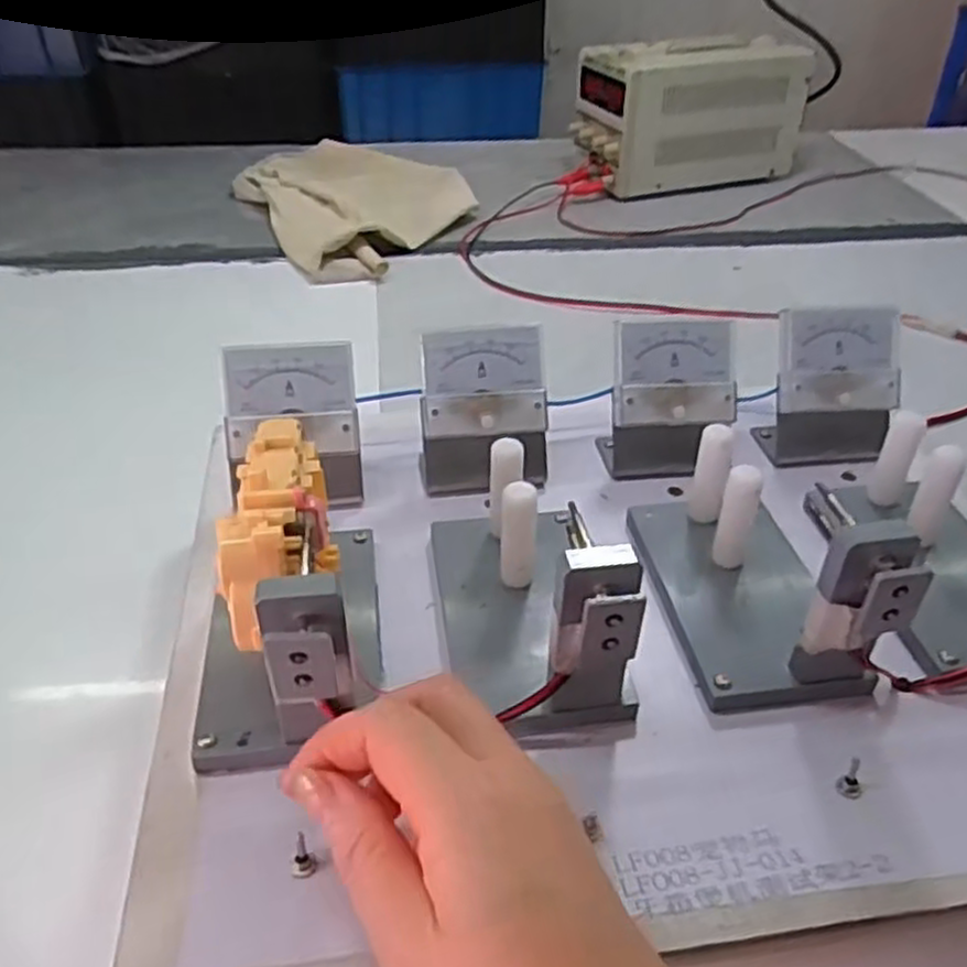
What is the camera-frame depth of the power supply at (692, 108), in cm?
106.6
